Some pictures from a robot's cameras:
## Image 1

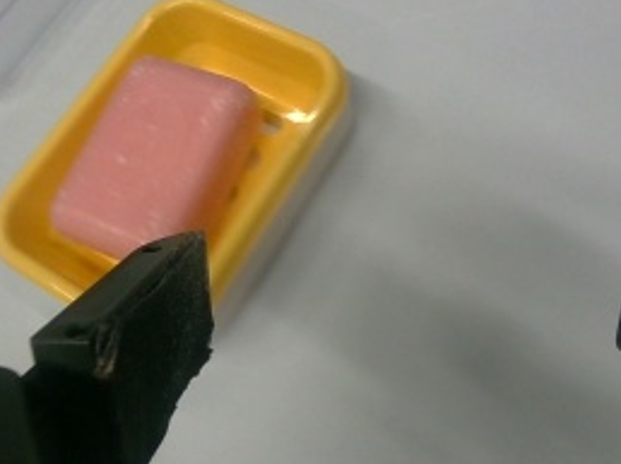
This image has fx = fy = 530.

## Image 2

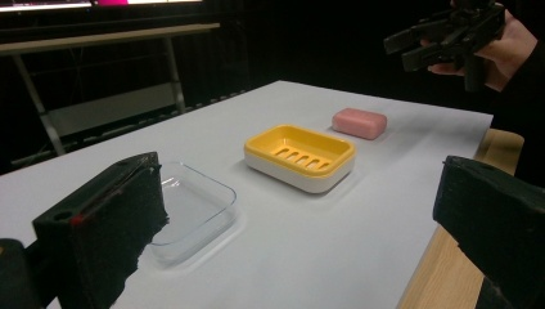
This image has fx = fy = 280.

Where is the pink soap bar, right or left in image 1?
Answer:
left
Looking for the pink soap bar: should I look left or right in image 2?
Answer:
right
